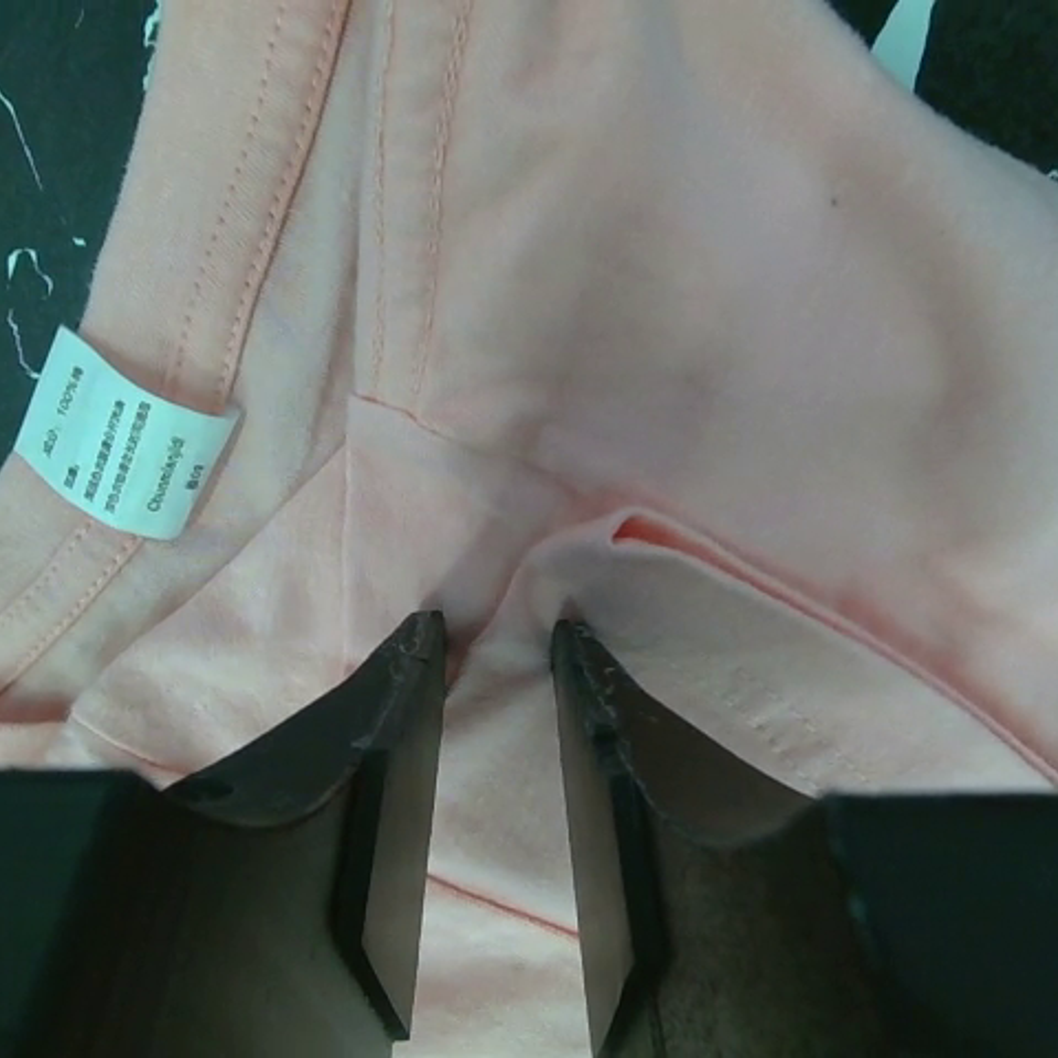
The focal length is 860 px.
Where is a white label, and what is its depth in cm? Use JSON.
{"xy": [133, 457], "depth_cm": 14.3}
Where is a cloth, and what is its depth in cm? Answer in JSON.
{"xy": [622, 314], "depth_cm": 12.9}
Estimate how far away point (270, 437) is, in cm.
14.5
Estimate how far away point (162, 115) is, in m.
0.132
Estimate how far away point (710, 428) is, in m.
0.133
